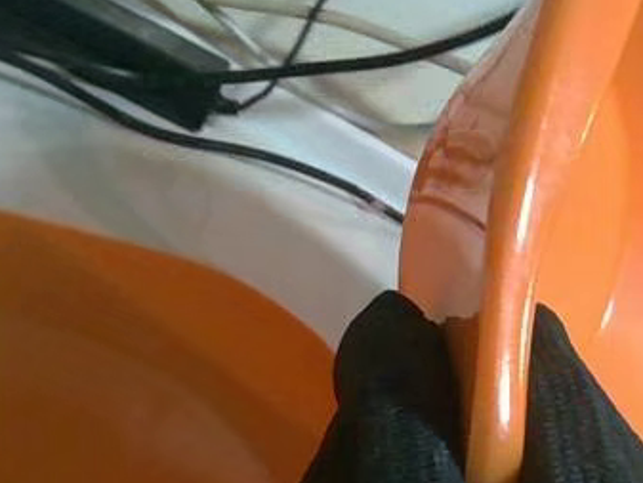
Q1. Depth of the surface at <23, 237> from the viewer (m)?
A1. approx. 0.214 metres

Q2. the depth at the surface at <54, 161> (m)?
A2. approx. 0.330 metres

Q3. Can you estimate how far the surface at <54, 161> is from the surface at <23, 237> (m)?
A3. approx. 0.123 metres

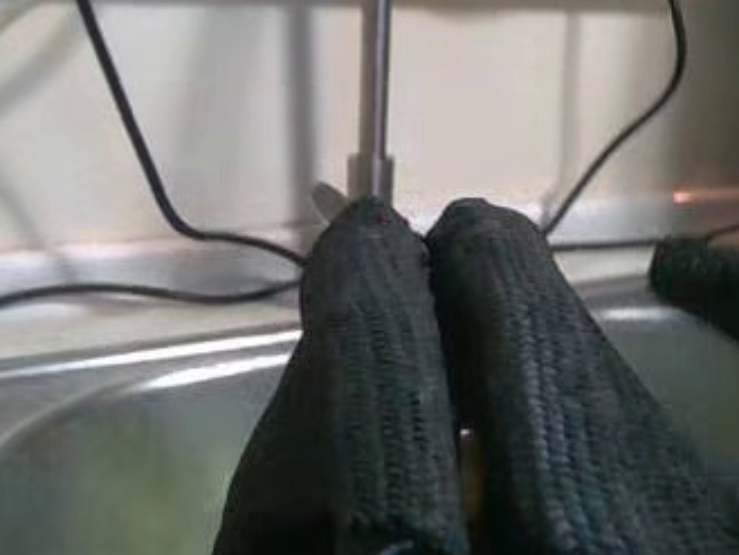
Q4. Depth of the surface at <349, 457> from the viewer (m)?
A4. approx. 0.062 metres

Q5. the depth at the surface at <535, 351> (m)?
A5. approx. 0.070 metres

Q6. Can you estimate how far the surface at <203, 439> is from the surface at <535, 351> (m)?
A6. approx. 0.419 metres

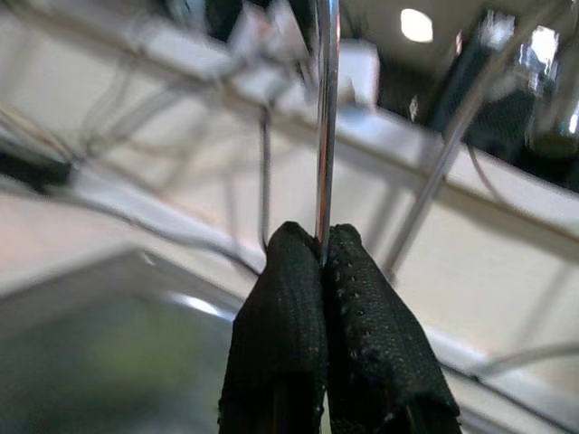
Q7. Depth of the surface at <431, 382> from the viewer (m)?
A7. approx. 0.056 metres

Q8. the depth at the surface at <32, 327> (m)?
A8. approx. 0.258 metres

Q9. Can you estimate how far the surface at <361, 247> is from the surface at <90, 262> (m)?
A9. approx. 0.340 metres

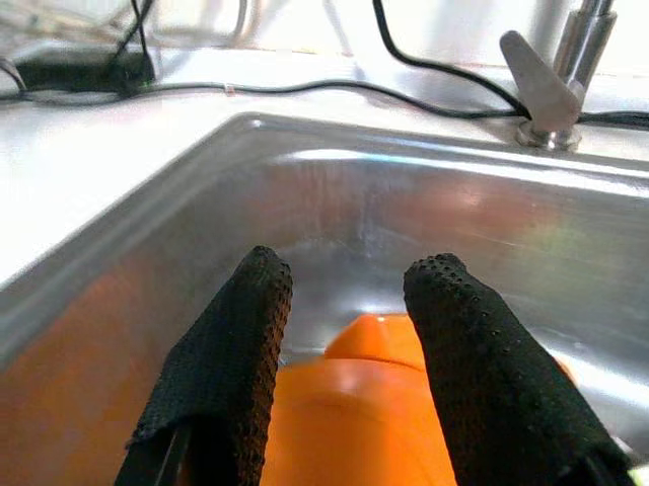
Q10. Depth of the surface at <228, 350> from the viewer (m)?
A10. approx. 0.064 metres

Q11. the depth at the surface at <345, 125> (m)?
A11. approx. 0.350 metres

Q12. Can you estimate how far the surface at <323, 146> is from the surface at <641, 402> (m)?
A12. approx. 0.327 metres

